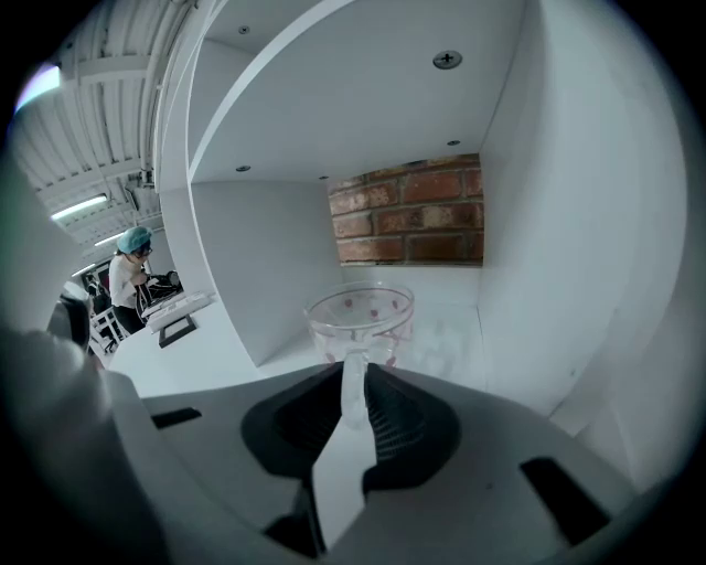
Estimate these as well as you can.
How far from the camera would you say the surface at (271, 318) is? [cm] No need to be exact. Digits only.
21
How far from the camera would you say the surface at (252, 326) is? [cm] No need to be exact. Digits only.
19
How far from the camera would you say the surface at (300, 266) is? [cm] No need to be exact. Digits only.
25
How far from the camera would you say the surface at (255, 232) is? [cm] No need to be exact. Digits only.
19
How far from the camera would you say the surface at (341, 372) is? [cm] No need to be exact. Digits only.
10
